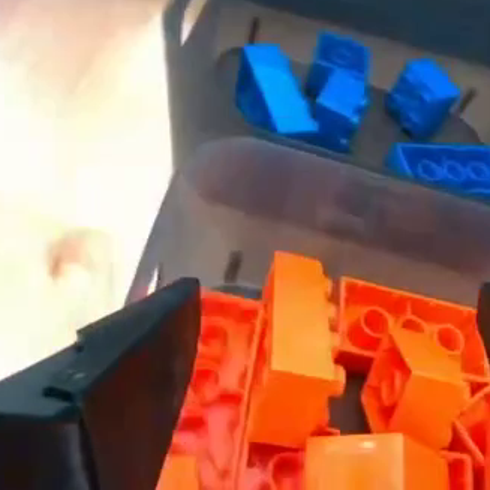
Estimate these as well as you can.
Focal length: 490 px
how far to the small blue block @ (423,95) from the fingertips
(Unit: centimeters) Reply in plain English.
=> The small blue block @ (423,95) lies roughly 19.8 cm from the fingertips.
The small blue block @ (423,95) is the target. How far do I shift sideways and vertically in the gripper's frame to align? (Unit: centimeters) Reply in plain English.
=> To center the small blue block @ (423,95) on the tool axis, the gripper moves 6.1 cm right and 3.1 cm up.
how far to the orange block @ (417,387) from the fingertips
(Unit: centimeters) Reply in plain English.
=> The orange block @ (417,387) lies roughly 5.3 cm from the fingertips.
